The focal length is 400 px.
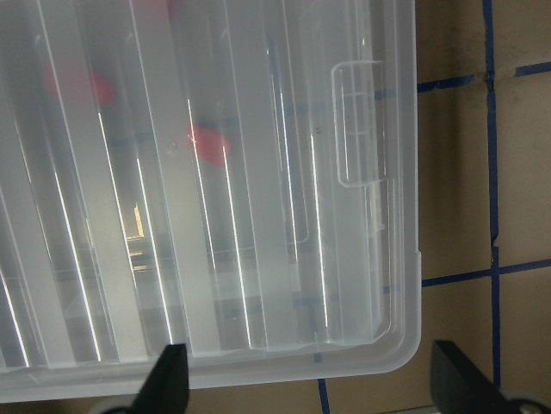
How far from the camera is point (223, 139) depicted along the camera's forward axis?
325 millimetres

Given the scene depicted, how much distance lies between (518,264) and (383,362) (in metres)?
0.296

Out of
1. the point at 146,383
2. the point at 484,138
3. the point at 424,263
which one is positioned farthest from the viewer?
the point at 424,263

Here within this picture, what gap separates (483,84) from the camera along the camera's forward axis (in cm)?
44.8

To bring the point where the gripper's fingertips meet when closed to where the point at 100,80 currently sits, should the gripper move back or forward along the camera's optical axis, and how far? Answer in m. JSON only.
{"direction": "forward", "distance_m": 0.152}

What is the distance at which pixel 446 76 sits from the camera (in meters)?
0.444

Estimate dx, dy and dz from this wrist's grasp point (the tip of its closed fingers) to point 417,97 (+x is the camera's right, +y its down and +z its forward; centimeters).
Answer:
(14.4, -18.1, 29.0)

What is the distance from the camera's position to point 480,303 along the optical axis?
517 mm

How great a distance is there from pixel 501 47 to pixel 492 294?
0.302 m

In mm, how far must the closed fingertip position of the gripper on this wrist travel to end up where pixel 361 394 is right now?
449

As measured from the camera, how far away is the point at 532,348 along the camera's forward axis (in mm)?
537

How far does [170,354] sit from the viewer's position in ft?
0.444

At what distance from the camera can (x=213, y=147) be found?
12.84 inches

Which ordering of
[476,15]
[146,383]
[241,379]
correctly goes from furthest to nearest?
[476,15]
[241,379]
[146,383]

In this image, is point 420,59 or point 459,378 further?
point 420,59

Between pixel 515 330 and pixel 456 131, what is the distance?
284 millimetres

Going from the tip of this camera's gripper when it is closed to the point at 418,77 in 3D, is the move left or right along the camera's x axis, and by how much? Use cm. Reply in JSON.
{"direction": "right", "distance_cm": 14.3}

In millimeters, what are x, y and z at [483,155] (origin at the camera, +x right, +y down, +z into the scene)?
(239, -57, 468)

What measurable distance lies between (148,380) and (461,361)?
0.098 metres

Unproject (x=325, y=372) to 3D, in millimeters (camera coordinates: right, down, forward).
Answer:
(35, 132, 313)

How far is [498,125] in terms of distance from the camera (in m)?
0.459

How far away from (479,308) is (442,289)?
0.058m

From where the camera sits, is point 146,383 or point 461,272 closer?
point 146,383

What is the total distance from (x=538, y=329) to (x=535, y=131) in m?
0.265

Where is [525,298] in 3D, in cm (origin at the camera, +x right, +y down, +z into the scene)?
(32.0, 12.3, 51.7)

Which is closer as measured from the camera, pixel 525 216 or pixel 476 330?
pixel 525 216

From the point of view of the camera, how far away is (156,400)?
0.110 m
